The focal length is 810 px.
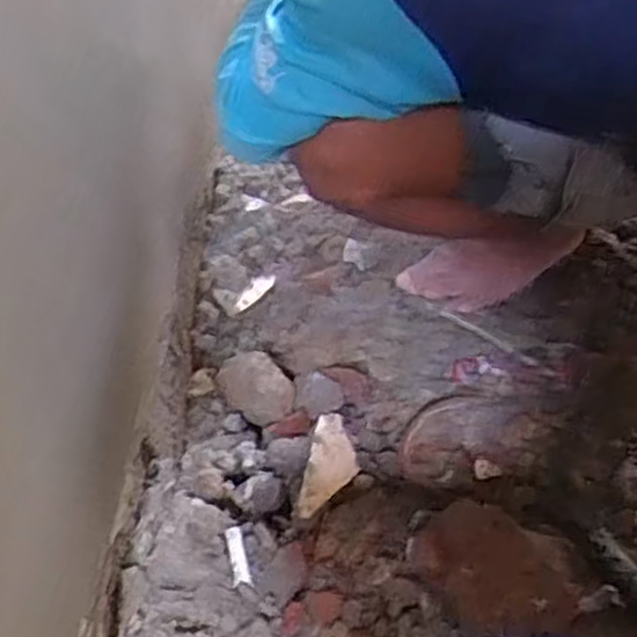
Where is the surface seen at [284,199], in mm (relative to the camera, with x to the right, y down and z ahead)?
(-53, -184, 1258)

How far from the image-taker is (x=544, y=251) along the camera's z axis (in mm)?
1139

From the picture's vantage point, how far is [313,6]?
654 mm

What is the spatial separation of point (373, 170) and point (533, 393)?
38.3 cm

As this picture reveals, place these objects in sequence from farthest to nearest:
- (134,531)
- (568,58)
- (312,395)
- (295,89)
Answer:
(312,395)
(134,531)
(568,58)
(295,89)

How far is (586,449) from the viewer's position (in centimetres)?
94.7

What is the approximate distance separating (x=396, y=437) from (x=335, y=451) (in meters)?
0.09

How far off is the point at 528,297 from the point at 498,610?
18.00 inches

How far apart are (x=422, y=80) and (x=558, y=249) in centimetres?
51.5

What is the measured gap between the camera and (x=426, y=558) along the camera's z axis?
2.860 ft

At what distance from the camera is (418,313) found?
1.13 m

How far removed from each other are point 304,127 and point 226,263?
0.46m

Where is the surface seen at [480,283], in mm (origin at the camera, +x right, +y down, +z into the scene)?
(228, -50, 1132)

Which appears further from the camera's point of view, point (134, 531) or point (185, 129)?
point (185, 129)

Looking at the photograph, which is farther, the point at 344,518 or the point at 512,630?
the point at 344,518

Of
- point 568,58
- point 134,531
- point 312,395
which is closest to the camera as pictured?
point 568,58

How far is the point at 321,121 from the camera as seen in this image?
0.74 m

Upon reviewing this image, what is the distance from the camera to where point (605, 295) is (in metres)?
1.12

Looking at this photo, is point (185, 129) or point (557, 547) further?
point (185, 129)

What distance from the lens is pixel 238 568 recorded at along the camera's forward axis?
88.5 cm

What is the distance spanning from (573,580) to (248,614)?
1.134 feet

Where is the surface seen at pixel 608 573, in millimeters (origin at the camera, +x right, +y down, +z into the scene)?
(305, 269, 837)

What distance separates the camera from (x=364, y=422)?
1029 millimetres
